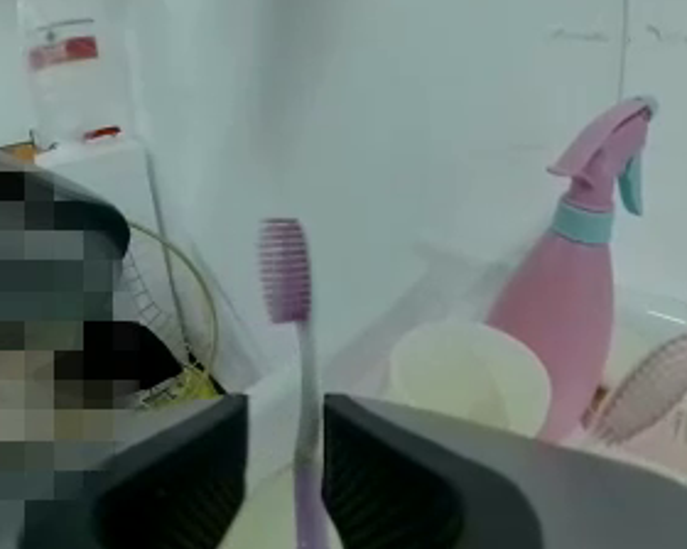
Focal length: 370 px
The extra depth of the point at (214, 28) over the point at (425, 133) is 0.15 meters.
The real-world distance between the point at (425, 133) and the point at (398, 388) is approximately 0.27 meters.
Between the point at (278, 13) and the point at (82, 158), the one that lies farther from the camera is the point at (82, 158).
Along the camera's viewing axis, the point at (472, 295) is 0.34 meters out.
Looking through the camera, the point at (398, 388) is about 0.18 meters away.
Along the camera's viewing axis, the point at (369, 91) is 0.38 meters out.
